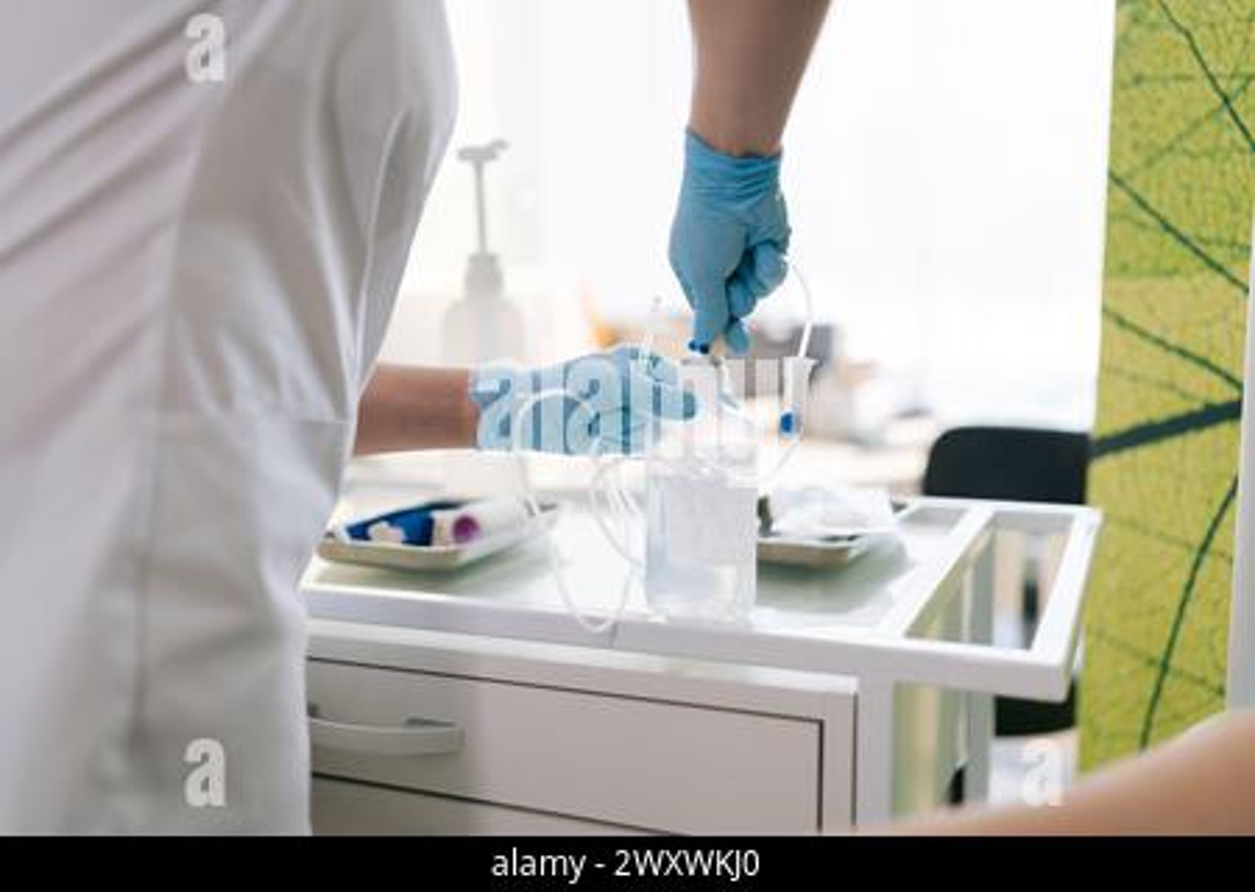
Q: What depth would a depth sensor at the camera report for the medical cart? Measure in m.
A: Somewhere near 1.33 metres.
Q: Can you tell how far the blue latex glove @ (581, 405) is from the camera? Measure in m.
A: I'd estimate 1.48 metres.
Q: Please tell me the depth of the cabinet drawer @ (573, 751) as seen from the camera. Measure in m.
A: I'd say 1.37 metres.
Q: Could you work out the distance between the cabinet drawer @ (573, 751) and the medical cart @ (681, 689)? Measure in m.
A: It's about 0.10 metres.
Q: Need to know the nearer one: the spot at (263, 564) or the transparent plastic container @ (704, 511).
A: The spot at (263, 564) is nearer the lens.
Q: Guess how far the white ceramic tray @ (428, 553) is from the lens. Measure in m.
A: It's 1.51 metres away.
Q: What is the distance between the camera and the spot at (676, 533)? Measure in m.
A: 1.38 metres, roughly.
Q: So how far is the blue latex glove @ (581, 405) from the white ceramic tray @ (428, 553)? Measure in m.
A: About 0.17 metres apart.
